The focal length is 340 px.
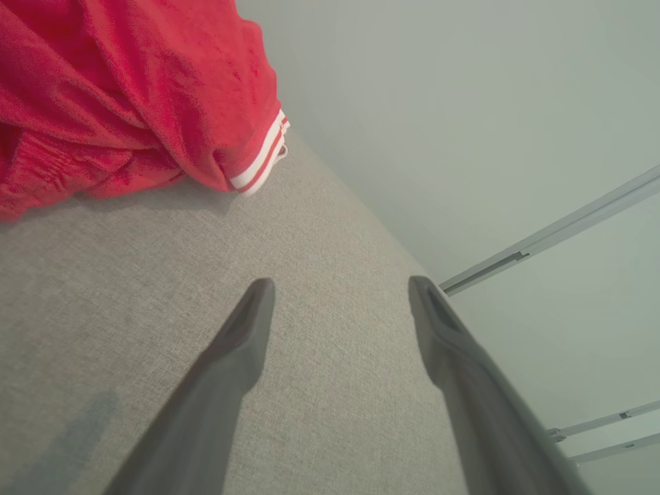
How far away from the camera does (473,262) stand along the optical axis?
89.5 centimetres

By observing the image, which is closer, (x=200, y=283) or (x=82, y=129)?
(x=82, y=129)

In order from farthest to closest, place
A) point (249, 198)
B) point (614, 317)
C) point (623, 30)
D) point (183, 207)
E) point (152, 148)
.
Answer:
point (614, 317)
point (623, 30)
point (249, 198)
point (183, 207)
point (152, 148)

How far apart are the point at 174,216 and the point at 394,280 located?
0.828 ft

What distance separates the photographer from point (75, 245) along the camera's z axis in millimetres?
158

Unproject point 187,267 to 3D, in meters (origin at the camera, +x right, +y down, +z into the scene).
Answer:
(-0.080, 0.011, 0.194)

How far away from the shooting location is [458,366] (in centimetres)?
7.2

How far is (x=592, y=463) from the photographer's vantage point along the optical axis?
1.22 m

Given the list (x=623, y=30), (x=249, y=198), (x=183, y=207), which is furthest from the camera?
(x=623, y=30)

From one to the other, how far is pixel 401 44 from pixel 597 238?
66.6cm

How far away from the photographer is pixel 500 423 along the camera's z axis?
6.0cm

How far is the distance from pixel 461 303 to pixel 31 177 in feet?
3.35

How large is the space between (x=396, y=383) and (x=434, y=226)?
0.61m

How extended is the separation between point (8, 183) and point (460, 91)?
2.246 ft

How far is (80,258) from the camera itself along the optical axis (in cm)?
15.7

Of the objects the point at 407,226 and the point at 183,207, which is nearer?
the point at 183,207

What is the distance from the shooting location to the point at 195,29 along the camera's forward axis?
0.493 ft

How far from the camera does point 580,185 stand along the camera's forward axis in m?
0.72

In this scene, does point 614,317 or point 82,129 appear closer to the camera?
point 82,129

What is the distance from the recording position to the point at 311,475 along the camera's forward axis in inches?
7.57

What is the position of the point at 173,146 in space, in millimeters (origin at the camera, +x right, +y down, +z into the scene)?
(-74, -47, 161)

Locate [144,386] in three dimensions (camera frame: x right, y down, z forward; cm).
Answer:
(-8.2, 6.2, 15.3)

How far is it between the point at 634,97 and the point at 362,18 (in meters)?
0.53
